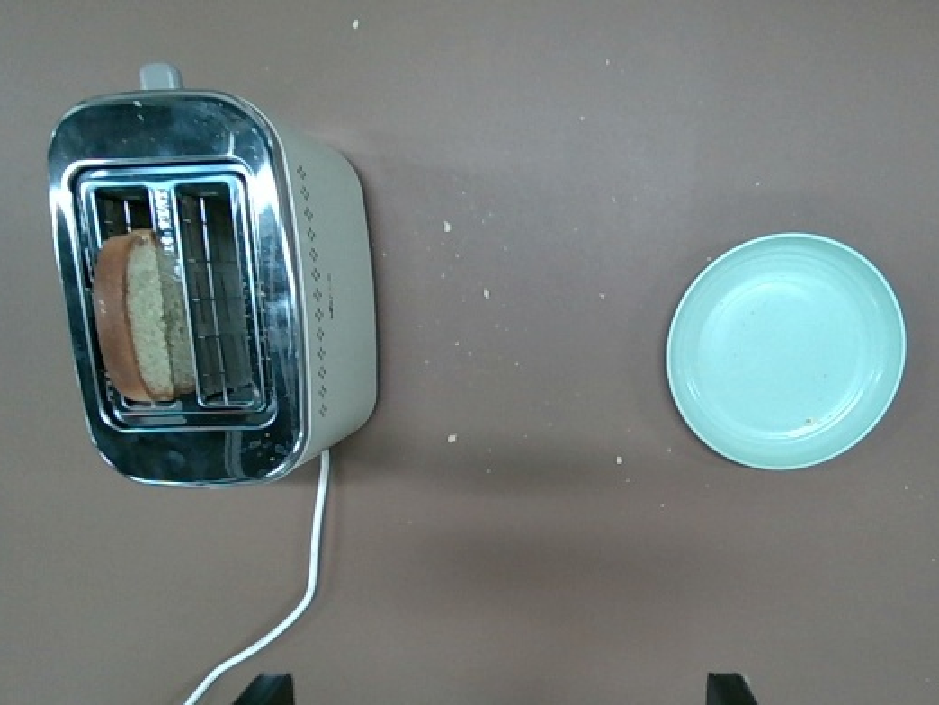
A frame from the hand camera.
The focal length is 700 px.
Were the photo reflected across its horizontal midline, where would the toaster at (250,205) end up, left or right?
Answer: Left.
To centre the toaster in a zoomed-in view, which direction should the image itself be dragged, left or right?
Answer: Right.
